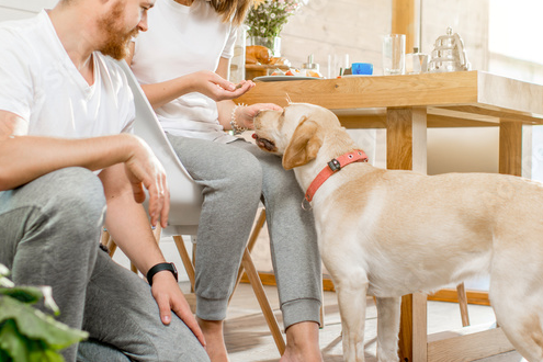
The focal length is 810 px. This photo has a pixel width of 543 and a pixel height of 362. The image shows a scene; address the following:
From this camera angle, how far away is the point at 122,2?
1.80 m

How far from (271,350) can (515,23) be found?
224cm

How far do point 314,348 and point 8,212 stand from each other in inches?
34.4

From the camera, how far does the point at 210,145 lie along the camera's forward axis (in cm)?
223

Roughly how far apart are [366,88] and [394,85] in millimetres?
82

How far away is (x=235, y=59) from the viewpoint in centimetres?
279

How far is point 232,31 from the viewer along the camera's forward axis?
8.47ft

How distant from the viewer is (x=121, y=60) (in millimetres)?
2048

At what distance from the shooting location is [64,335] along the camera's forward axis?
1119 mm

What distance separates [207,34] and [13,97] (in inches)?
37.9

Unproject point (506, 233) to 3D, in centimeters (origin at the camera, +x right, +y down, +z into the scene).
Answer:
(52, 11, 179)

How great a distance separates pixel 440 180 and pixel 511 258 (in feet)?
0.93

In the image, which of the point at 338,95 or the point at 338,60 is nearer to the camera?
the point at 338,95

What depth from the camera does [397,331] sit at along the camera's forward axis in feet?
7.22

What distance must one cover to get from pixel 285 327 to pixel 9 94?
980 mm

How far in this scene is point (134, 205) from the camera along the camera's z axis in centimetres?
203

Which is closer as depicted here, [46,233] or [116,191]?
[46,233]

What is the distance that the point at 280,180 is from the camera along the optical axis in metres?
2.23

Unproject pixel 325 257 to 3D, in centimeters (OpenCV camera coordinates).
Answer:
(14, 19, 205)

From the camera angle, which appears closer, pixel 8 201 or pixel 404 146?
pixel 8 201

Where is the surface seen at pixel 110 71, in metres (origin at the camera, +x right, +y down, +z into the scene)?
(-0.40, -0.27, 2.00)

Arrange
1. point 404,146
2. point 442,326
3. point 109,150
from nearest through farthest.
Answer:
point 109,150
point 404,146
point 442,326

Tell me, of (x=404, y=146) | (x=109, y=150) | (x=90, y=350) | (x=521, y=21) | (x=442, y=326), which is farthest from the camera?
(x=521, y=21)
